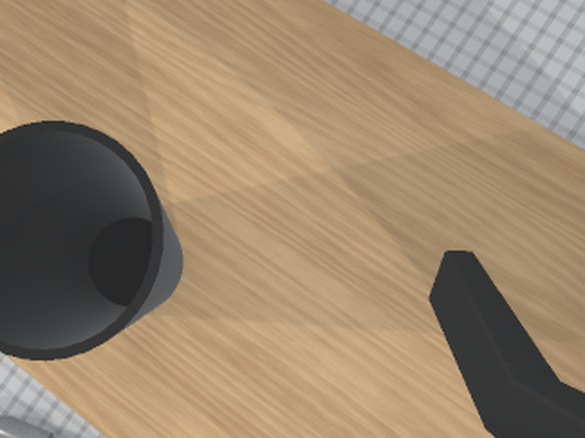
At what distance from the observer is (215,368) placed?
267 mm

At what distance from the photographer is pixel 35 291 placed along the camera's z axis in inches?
8.03

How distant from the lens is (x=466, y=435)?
10.60 inches

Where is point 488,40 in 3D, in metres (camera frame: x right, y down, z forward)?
(0.084, -0.080, 0.294)

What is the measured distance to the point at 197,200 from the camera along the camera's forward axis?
0.906ft

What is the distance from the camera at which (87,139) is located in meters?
0.164

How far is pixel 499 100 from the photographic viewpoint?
290mm

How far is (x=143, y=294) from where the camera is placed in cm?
15.7

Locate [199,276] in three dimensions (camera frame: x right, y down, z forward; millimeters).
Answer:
(-43, 26, 272)

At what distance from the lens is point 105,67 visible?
282 millimetres
